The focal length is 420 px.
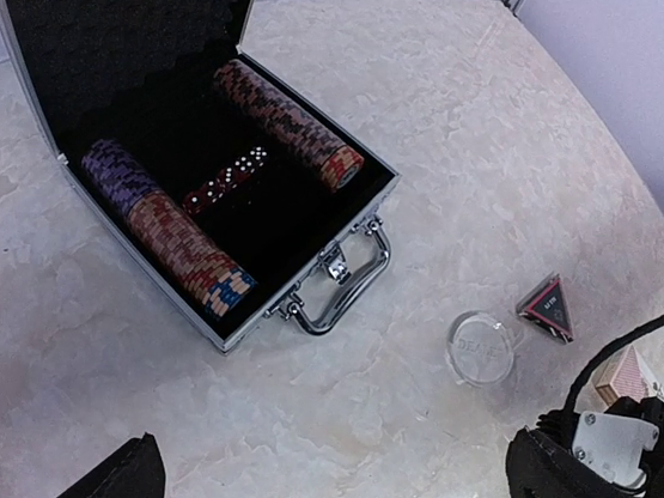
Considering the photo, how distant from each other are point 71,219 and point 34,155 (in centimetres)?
9.0

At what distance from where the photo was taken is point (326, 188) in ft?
1.155

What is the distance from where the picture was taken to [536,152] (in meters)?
0.462

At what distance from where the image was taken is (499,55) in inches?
21.23

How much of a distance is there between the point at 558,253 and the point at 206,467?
0.385m

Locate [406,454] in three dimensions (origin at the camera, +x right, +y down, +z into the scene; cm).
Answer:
(5.6, 15.3, 28.8)

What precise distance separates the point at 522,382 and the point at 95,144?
0.408m

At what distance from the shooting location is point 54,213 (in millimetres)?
304

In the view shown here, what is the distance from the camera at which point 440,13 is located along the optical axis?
554 mm

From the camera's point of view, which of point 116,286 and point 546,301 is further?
point 546,301

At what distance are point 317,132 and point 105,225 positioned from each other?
0.190m

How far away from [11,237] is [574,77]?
0.842 meters

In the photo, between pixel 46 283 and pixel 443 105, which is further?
pixel 443 105

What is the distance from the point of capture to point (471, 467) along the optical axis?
0.293 m

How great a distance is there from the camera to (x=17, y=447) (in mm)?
224

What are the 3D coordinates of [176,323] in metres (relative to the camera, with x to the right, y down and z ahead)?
(-0.114, 0.055, 0.294)

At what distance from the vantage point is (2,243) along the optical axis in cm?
28.2

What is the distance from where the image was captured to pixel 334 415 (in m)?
0.290

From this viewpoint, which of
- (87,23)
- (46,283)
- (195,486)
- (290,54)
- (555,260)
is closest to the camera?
(87,23)

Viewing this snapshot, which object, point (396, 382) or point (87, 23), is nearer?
point (87, 23)

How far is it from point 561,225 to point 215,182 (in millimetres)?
360

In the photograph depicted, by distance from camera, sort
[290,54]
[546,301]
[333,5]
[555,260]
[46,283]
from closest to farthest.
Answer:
[46,283] → [546,301] → [555,260] → [290,54] → [333,5]

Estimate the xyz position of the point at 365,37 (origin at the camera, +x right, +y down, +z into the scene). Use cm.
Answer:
(4.2, -26.3, 48.2)
